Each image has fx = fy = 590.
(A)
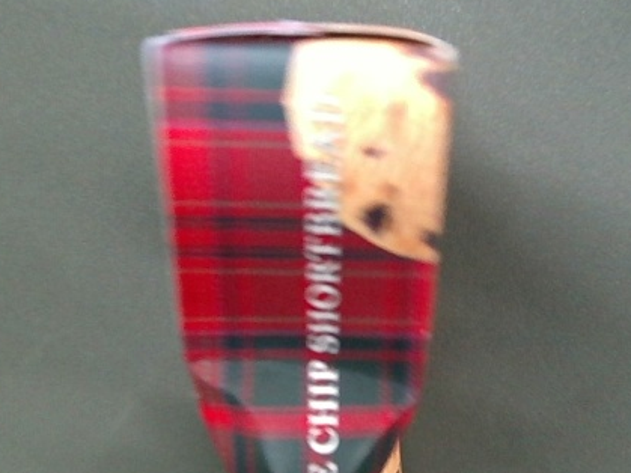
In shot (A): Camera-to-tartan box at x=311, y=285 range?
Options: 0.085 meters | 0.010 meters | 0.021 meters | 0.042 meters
0.085 meters
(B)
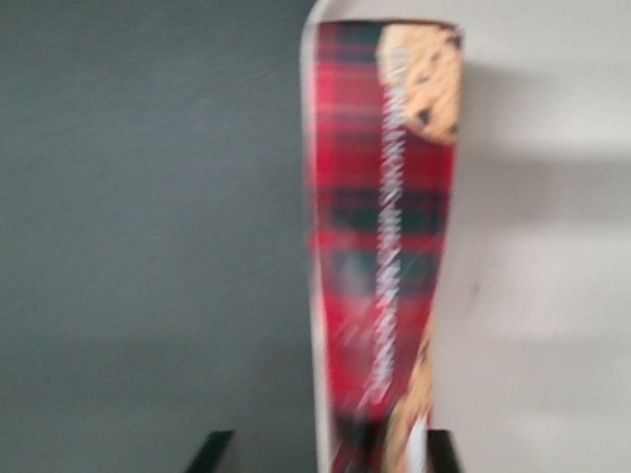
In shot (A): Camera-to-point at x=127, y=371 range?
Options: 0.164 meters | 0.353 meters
0.164 meters
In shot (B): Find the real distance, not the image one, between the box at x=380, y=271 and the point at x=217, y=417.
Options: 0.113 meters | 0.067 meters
0.113 meters
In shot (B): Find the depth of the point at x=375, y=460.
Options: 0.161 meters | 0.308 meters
0.161 meters
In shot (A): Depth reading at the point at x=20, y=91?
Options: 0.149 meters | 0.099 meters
0.149 meters
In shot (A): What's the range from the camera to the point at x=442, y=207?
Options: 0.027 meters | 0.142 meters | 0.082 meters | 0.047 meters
0.142 meters
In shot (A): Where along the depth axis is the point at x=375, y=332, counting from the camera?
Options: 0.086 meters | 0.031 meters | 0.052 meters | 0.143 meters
0.086 meters
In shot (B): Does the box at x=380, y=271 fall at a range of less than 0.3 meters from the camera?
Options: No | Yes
Yes
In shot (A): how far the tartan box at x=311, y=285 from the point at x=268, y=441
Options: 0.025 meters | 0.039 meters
0.025 meters
